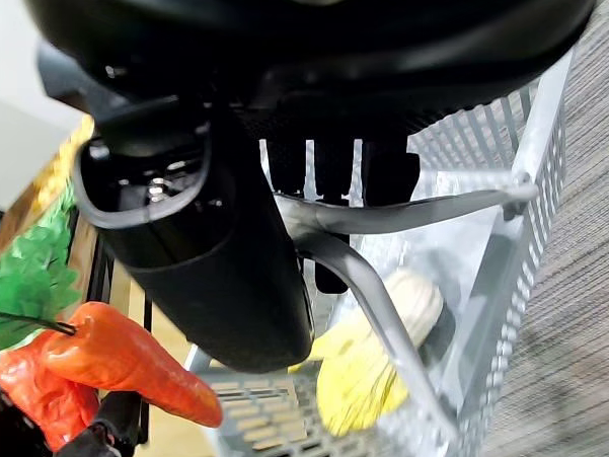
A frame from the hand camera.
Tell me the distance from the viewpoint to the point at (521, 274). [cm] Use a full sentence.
The estimated depth of the point at (521, 274) from the camera is 19.5 centimetres.

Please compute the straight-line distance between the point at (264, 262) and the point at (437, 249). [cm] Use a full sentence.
The distance from the point at (264, 262) to the point at (437, 249) is 33.7 centimetres.

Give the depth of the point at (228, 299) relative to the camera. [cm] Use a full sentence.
The estimated depth of the point at (228, 299) from the camera is 6.7 centimetres.

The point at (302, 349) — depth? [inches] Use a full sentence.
The range from the camera to the point at (302, 349) is 3.8 inches.

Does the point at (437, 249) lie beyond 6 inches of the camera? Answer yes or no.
Yes

